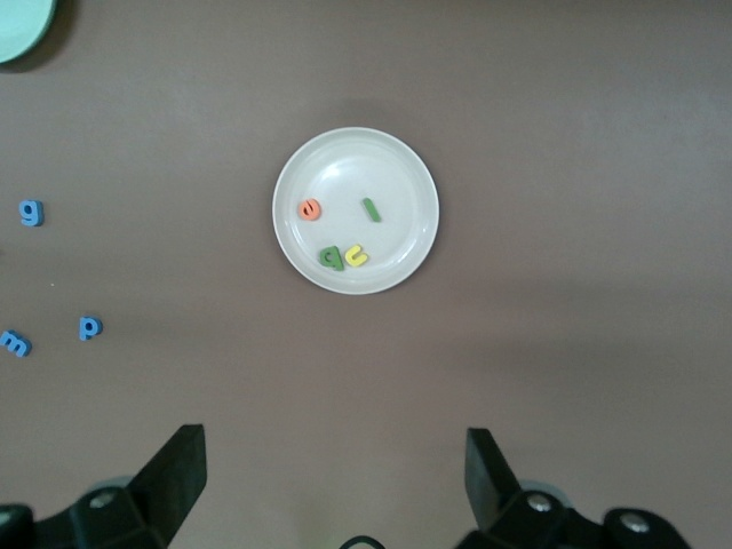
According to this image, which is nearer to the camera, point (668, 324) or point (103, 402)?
point (668, 324)

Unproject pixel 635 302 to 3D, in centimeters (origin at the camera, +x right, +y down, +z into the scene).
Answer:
(33.9, 3.3, 55.8)

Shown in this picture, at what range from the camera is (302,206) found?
0.543 m

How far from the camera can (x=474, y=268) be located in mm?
560

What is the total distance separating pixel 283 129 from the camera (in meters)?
0.534

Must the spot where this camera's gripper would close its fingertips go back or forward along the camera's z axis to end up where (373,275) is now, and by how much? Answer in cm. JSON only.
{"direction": "forward", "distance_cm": 39.2}

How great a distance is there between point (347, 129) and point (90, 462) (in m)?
0.607

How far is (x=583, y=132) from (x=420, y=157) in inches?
7.64

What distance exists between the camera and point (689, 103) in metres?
0.506

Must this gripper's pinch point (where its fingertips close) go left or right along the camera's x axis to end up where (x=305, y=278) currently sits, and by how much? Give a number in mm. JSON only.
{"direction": "left", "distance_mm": 71}

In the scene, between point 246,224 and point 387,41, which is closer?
point 387,41

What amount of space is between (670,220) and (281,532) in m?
0.686

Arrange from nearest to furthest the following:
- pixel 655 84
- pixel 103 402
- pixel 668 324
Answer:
pixel 655 84 < pixel 668 324 < pixel 103 402

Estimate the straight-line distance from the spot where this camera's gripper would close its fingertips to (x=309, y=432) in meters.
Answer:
0.490

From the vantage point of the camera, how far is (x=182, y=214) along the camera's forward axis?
0.563 metres

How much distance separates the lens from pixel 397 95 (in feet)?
1.705

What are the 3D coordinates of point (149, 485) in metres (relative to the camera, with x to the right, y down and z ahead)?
(-0.057, 0.054, 0.113)

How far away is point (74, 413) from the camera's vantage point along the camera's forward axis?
0.634 metres

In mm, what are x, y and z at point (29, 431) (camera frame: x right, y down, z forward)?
(-499, 229, 644)

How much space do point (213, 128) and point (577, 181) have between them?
1.463 ft

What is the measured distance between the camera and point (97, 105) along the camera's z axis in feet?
1.768

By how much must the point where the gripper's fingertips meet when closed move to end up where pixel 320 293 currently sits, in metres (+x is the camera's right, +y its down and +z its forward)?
(-0.052, -0.038, 0.413)

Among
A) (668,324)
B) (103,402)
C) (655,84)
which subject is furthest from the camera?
(103,402)

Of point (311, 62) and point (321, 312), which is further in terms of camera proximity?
point (321, 312)

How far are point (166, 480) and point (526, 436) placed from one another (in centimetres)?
58.0

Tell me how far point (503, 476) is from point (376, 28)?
516 millimetres

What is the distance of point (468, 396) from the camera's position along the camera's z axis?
0.597 metres
